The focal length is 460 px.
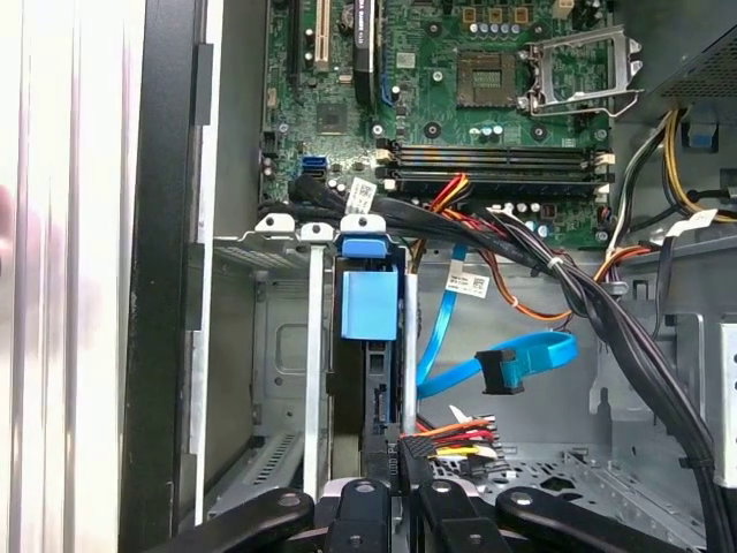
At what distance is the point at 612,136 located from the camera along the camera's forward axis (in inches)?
12.91

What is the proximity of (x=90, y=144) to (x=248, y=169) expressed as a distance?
0.149 m

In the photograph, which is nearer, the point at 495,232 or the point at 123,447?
the point at 123,447

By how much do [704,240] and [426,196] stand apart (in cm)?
15.9

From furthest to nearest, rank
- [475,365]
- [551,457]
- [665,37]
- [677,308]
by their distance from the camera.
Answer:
[551,457], [665,37], [677,308], [475,365]

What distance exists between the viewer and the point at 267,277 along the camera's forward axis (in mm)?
330

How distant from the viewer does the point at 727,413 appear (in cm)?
16.8

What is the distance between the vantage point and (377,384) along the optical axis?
0.590 ft

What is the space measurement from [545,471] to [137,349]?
10.21 inches

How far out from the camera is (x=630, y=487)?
27.2 centimetres

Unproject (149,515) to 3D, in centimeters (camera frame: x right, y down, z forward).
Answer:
(-7.5, 8.1, 15.7)

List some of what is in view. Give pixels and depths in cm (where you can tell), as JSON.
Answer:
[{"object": "low grey perforated cage", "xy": [274, 461], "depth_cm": 25.4}, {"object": "flat blue cable", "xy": [517, 357]}, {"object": "disk", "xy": [369, 304], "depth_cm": 17.6}]

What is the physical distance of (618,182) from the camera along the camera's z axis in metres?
0.325

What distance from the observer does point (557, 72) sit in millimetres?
322

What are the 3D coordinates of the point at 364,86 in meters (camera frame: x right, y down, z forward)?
(-0.001, -0.117, 0.275)

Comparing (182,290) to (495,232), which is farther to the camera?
(495,232)

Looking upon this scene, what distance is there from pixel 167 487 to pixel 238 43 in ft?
0.772

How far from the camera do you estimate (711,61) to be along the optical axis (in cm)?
25.1
